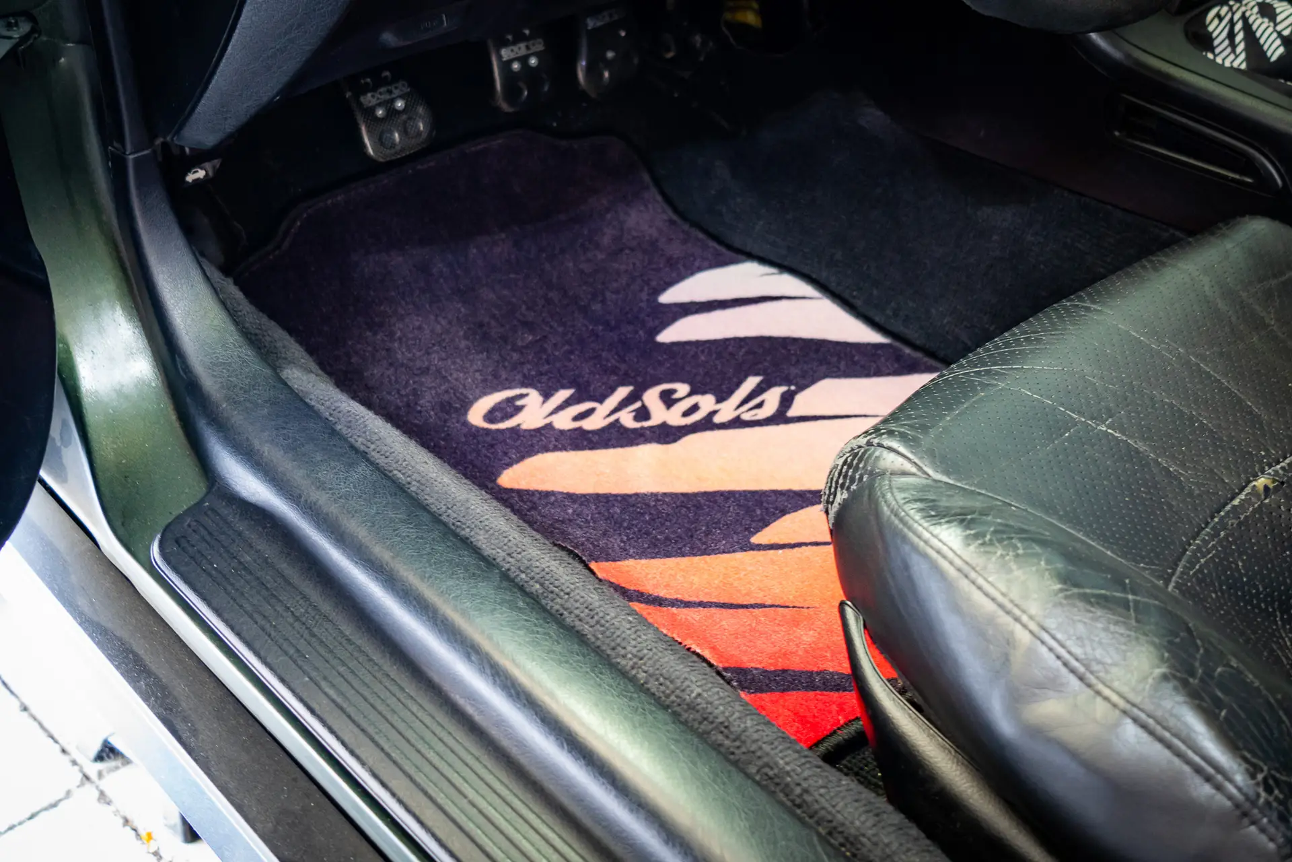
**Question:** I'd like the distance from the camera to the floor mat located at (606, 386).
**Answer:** About 1143 mm

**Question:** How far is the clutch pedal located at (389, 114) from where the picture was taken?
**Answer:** About 1144 mm

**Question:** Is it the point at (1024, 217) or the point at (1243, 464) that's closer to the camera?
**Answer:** The point at (1243, 464)

